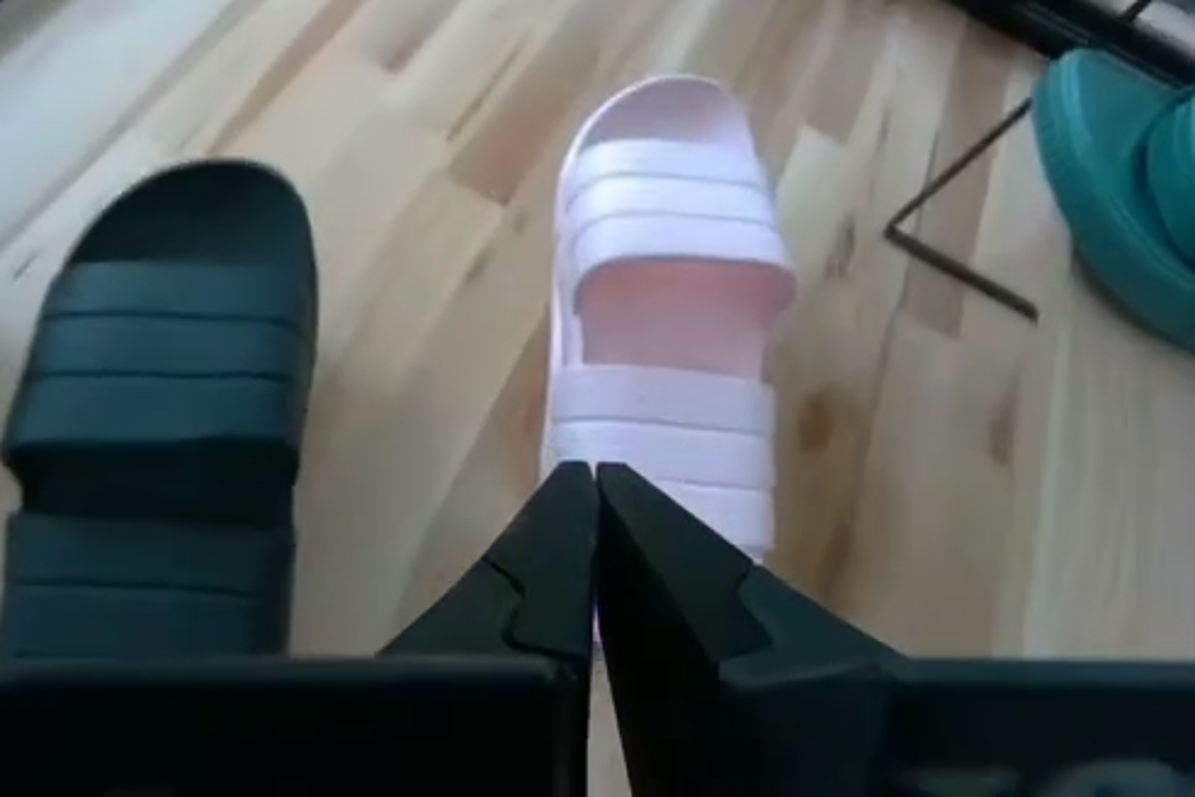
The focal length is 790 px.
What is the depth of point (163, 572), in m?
0.255
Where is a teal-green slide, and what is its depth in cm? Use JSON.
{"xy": [1174, 164], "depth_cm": 26.8}
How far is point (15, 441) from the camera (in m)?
0.240
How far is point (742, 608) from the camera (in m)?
0.066
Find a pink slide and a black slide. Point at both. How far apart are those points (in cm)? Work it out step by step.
Pink slide: at (671, 287), depth ≈ 32.9 cm
Black slide: at (154, 424), depth ≈ 24.2 cm
Offset in the image plane ≈ 18.2 cm
Depth offset = 32.9 − 24.2 = 8.7 cm
Distance = √(offset in the image plane² + depth offset²) = √(18.2² + 8.7²) = 20.2 cm
